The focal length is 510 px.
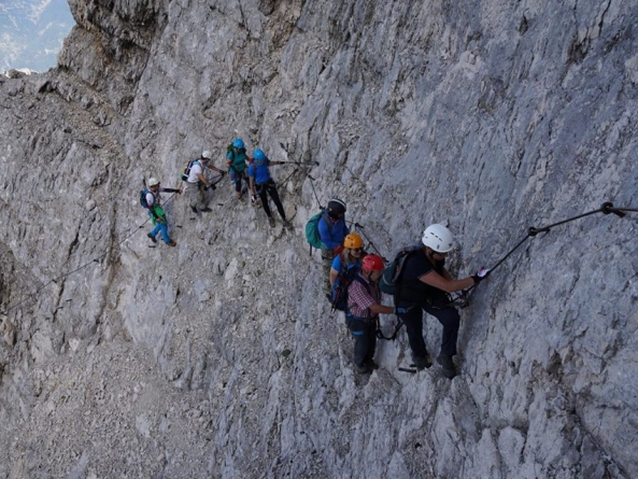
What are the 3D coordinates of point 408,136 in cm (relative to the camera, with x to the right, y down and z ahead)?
(196, -227, 1117)

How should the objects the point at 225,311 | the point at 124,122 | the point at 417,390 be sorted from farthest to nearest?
the point at 124,122, the point at 225,311, the point at 417,390

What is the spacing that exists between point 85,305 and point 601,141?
63.9ft

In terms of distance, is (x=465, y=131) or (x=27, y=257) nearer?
(x=465, y=131)

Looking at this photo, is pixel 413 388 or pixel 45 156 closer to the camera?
pixel 413 388

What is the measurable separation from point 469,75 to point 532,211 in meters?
3.64

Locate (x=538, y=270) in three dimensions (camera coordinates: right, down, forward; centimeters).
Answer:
(283, 40, 651)

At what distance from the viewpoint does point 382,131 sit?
39.8 feet

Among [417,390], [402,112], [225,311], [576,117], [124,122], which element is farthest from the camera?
[124,122]

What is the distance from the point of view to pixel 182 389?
15.4m

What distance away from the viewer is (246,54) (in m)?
18.0

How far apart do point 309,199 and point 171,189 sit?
551 centimetres

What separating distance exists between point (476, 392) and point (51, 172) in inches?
846

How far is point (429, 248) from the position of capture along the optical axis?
7042mm

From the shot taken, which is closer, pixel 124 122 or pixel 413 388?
pixel 413 388

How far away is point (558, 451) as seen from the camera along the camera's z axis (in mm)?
5743

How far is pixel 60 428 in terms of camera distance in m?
18.4

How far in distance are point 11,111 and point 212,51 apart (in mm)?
11793

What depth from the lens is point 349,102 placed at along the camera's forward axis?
13450 millimetres

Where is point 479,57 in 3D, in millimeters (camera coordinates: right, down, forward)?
(2929, -3322, 9266)

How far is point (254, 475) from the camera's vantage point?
1166 cm

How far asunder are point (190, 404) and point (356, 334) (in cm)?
751

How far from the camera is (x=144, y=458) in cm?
1494
